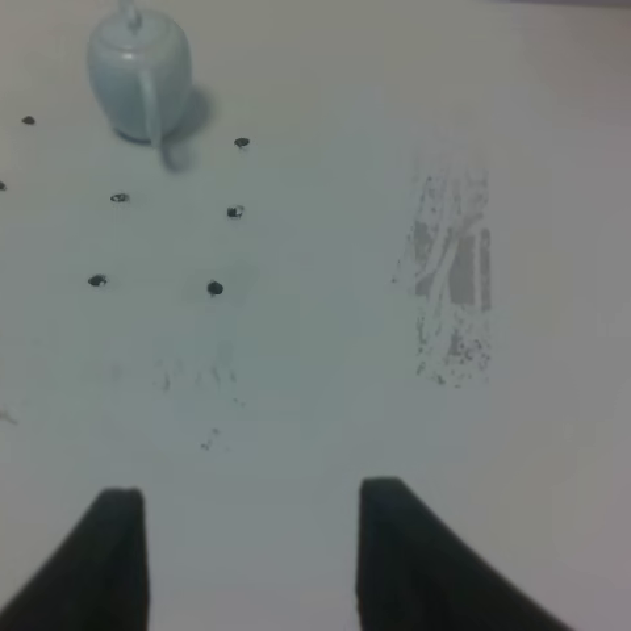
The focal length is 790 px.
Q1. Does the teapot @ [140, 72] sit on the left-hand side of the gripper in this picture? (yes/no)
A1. yes

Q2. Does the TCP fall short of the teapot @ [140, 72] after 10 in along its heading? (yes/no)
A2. yes

